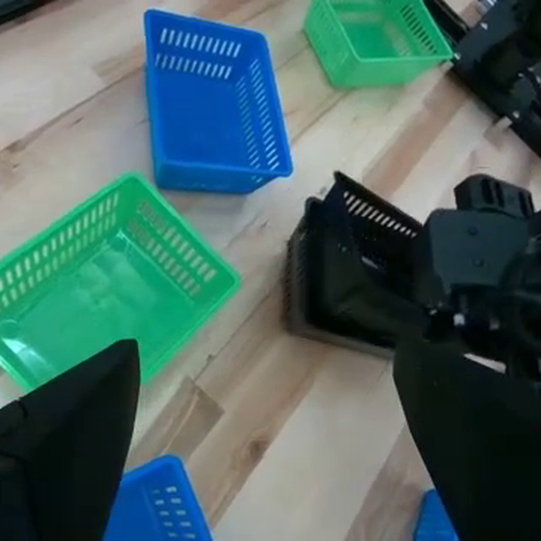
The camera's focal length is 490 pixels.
Question: Are my fingertips within 0.27 metres of the blue basket located at x=220, y=136?
Answer: Nope

Question: How far does the hand need to go straight ahead to be even with the black basket located at x=349, y=239?
Answer: Approximately 0.243 metres

Question: How far do the fingertips need to slide left or right to match up with the black basket located at x=349, y=239?
Answer: Right by 0.081 metres

